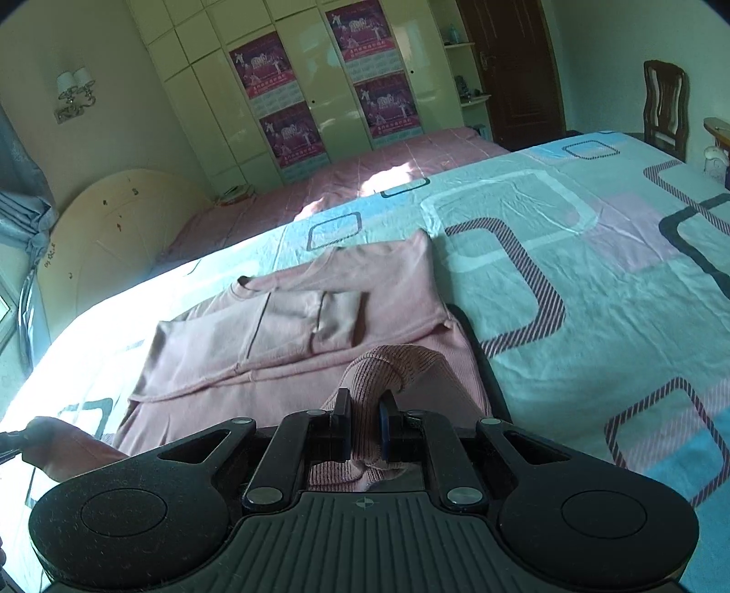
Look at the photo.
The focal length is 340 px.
From where the camera sits, does the point at (218, 201) lie nearer than the point at (383, 163)? (yes/no) no
distance camera the point at (564, 384)
Use m. Number only. 0.257
Estimate the distance between the camera and the point at (331, 111). Use m. Number only. 2.237
